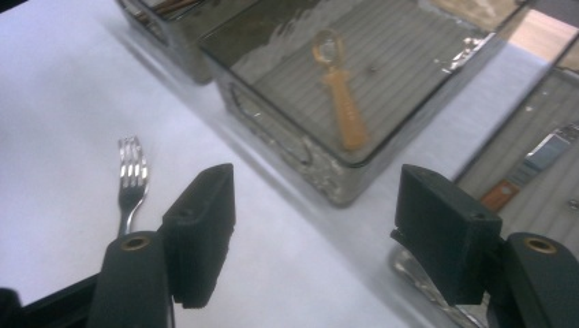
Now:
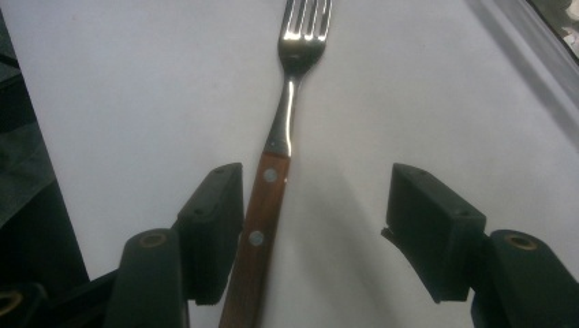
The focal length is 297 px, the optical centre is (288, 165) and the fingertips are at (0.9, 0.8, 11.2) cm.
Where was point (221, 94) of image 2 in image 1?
[86, 236]
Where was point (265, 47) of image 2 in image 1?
[111, 199]
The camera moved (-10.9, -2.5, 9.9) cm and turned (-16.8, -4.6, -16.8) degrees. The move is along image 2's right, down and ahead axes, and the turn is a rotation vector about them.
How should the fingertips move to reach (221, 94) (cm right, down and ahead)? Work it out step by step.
Match in image 1: (86, 236)
Lens distortion: small
Corrected for the turn = (86, 236) rotated by (16.8, 4.6, 16.8) degrees = (120, 93)
Shift in x = 120 - 221 = -101 px
Pixels from centre = 120 - 288 = -168 px
Depth = (focal length * move right - pixels from centre * move ahead) / shift = (297 * (-10.9) - (-168) * 9.9) / (-101) = (-3237.3 - (-1663.2)) / (-101) = -1574.1 / (-101) = 15.6 cm
Right of the camera = (x - centre x) * depth / focal length = (221 - 288) * 15.6 / 297 = -3.5 cm
Down from the camera = (y - centre y) * depth / focal length = (94 - 165) * 15.6 / 297 = -3.7 cm
From the fingertips = (right, down, depth) - fingertips = (-3.5, -3.7, 15.6) - (0.9, 0.8, 11.2) = (-4.4, -4.5, 4.4) cm
Between the fingers? no
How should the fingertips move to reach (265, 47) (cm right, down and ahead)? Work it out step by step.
Match in image 1: (111, 199)
Lens distortion: small
Corrected for the turn = (111, 199) rotated by (16.8, 4.6, 16.8) degrees = (147, 64)
Shift in x = 147 - 265 = -118 px
Pixels from centre = 147 - 288 = -141 px
Depth = (focal length * move right - pixels from centre * move ahead) / shift = (297 * (-10.9) - (-141) * 9.9) / (-118) = (-3237.3 - (-1395.9)) / (-118) = -1841.4 / (-118) = 15.6 cm
Right of the camera = (x - centre x) * depth / focal length = (265 - 288) * 15.6 / 297 = -1.2 cm
Down from the camera = (y - centre y) * depth / focal length = (47 - 165) * 15.6 / 297 = -6.2 cm
From the fingertips = (right, down, depth) - fingertips = (-1.2, -6.2, 15.6) - (0.9, 0.8, 11.2) = (-2.1, -7.0, 4.4) cm
Between the fingers? no
